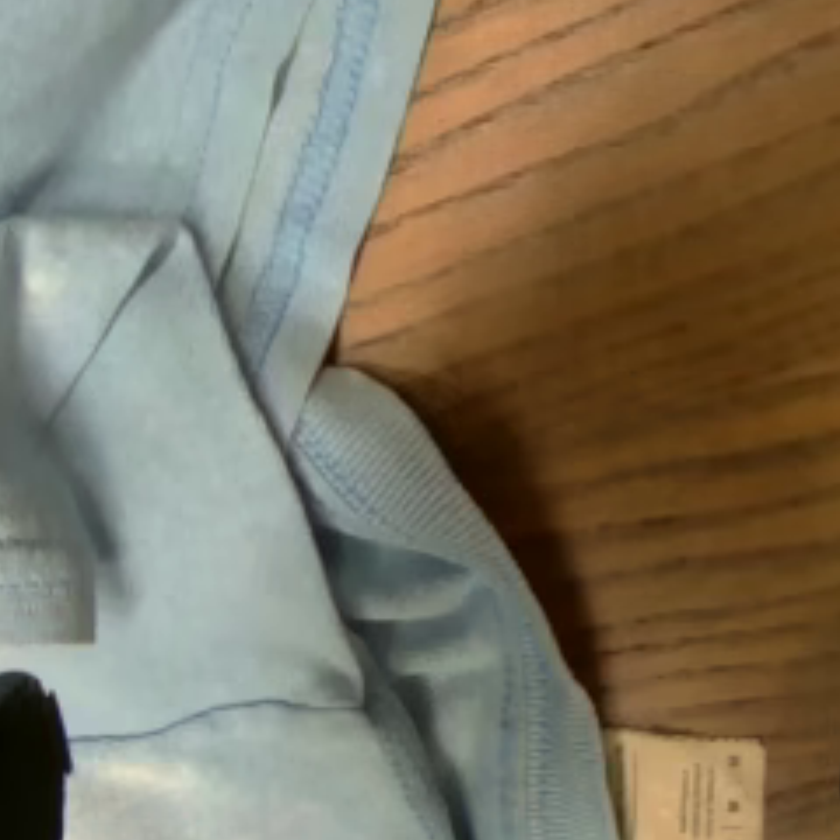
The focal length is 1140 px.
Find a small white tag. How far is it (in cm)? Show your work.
Position in the image: (684, 782)
Edges: (615, 796), (762, 808)
Apparent size = √((762 − 615)² + (808 − 796)²) = 147 px
True size ≈ 2.6 cm
Depth = focal length × true size / apparent size = 1140 × 2.6 / 147 = 20.2 cm
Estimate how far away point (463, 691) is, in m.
0.208
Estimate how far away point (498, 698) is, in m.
0.207
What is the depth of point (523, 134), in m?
0.191
